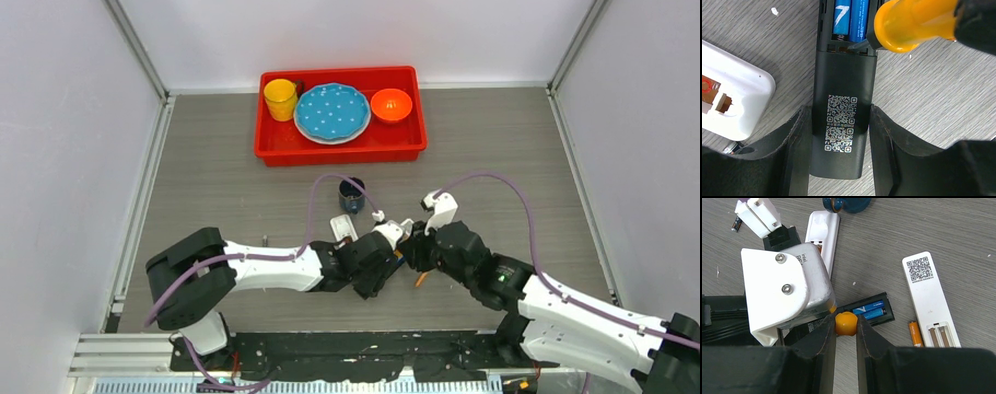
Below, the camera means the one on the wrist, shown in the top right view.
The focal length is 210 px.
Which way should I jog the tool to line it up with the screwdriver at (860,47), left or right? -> right
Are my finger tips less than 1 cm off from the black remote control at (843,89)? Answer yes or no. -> no
